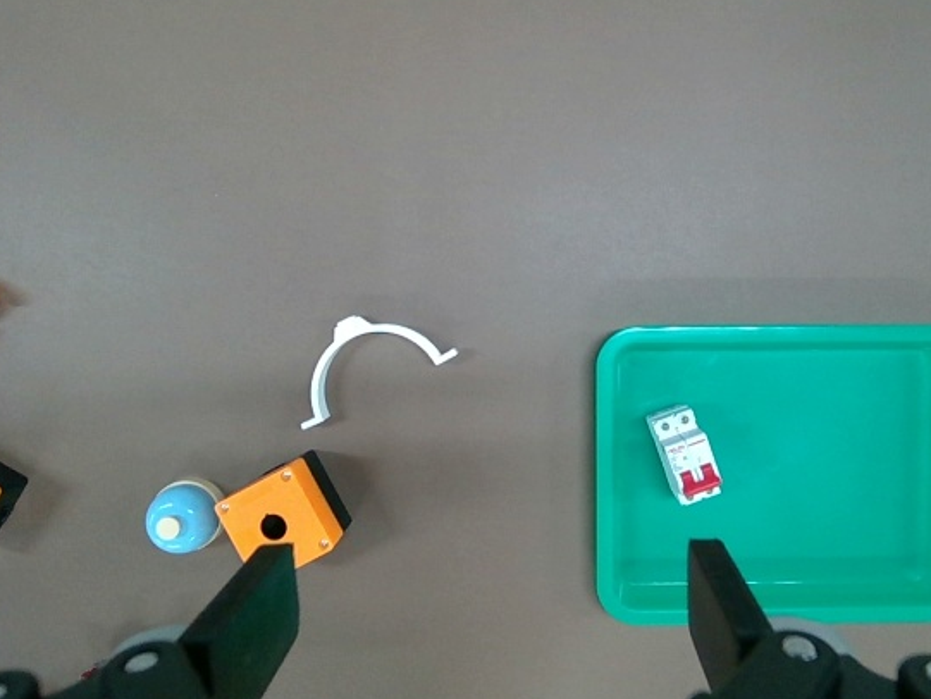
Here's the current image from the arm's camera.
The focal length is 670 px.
breadth of the breaker: 0.041 metres
Euclidean the tray at (x=840, y=496)–the breaker at (x=685, y=455): 0.178 metres
range to the tray: 0.605 metres
